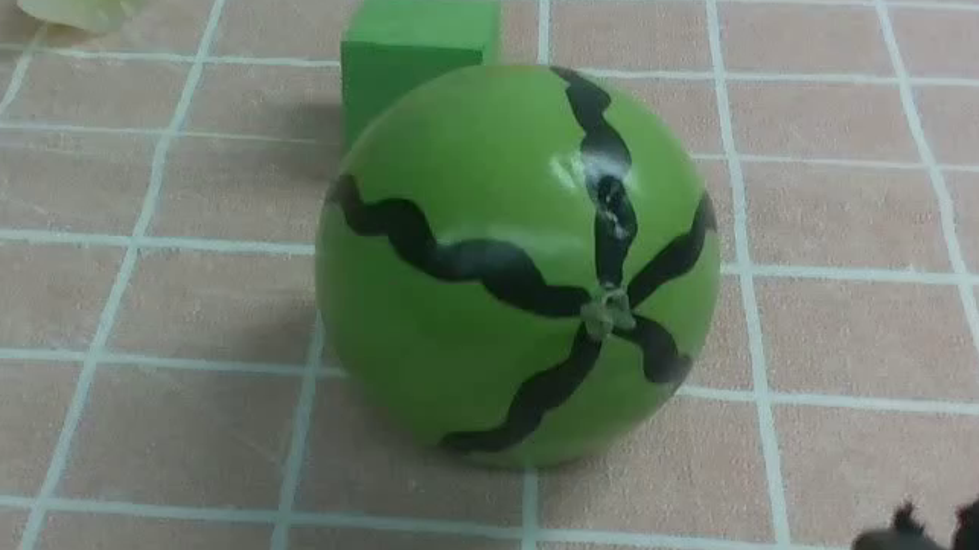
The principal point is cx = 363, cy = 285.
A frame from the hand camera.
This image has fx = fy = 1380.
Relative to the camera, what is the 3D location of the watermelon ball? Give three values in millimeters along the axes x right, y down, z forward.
(27, -10, 235)
